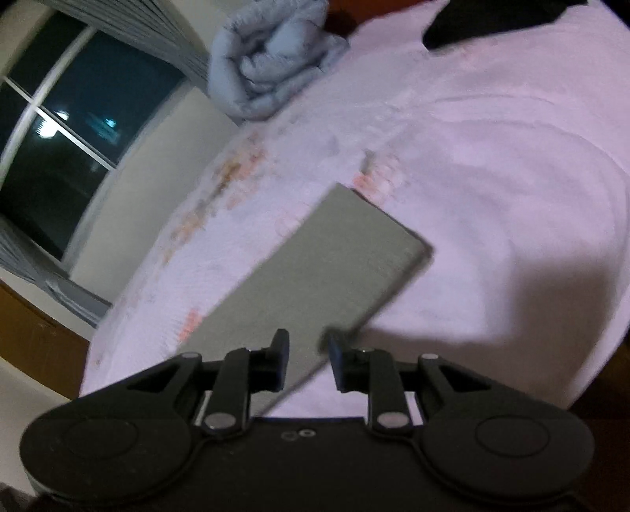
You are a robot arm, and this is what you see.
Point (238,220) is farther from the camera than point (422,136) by 219 millimeters.
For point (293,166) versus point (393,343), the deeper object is point (293,166).
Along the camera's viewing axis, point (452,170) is 196 millimeters out.
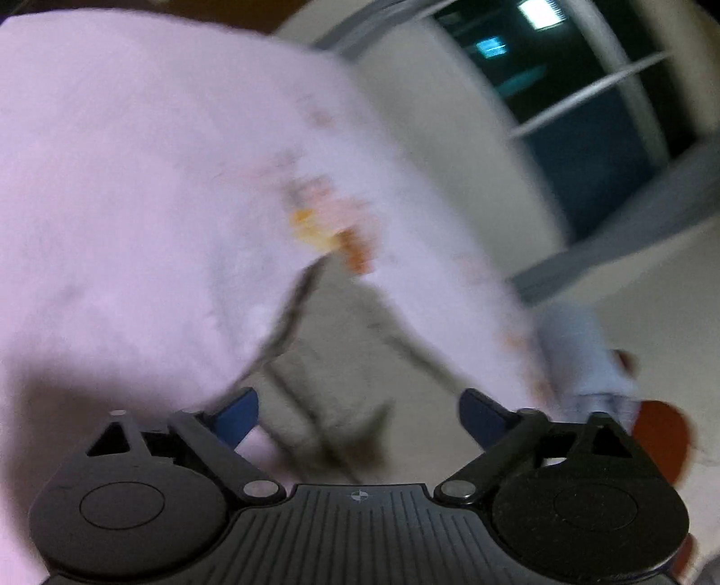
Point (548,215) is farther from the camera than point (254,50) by 1270 millimeters.
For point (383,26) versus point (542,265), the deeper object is point (542,265).
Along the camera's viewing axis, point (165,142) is 162 millimeters out.
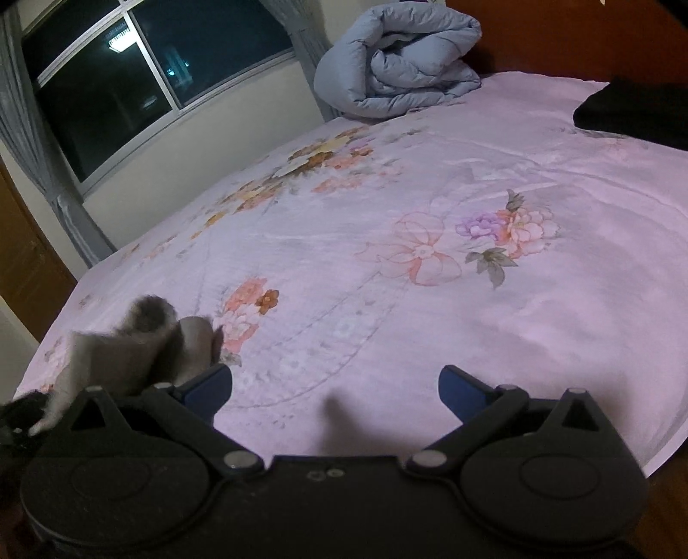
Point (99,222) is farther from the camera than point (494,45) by 841 millimeters.
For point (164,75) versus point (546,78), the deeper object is point (164,75).
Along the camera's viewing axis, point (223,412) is 232 millimeters out.
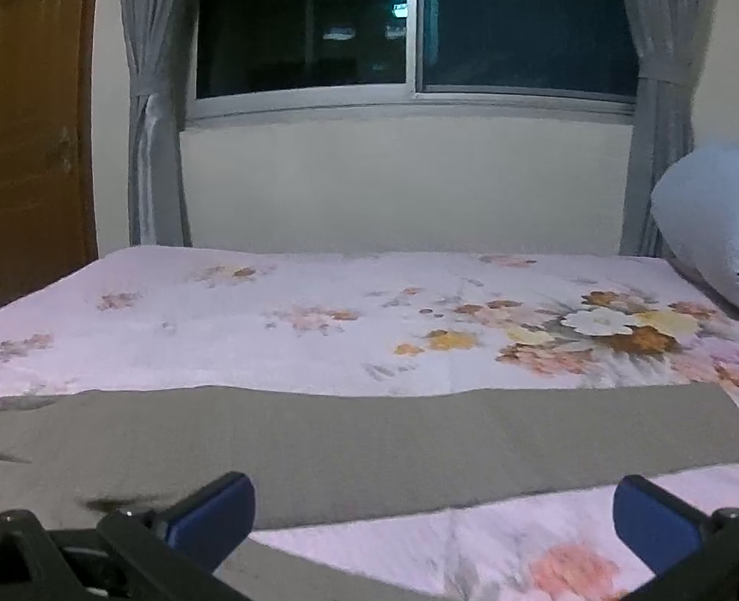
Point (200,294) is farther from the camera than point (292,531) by 649 millimeters.
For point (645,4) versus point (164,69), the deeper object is point (164,69).
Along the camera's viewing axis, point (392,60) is 1735 millimeters out.
